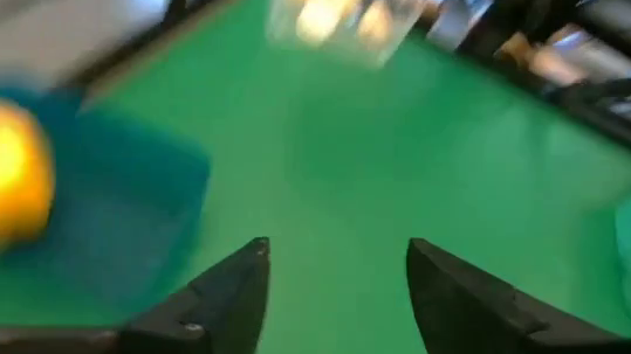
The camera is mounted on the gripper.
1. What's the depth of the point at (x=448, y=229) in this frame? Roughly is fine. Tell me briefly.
The estimated depth of the point at (x=448, y=229) from the camera is 41 cm.
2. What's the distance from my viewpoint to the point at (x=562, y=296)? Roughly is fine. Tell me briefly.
Seen from the camera, the point at (x=562, y=296) lies at a depth of 41 cm.
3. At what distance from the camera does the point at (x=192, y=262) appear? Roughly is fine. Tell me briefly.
The point at (x=192, y=262) lies at roughly 31 cm from the camera.
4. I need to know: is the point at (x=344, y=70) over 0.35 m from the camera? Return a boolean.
true
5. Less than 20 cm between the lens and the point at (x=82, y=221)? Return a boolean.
false
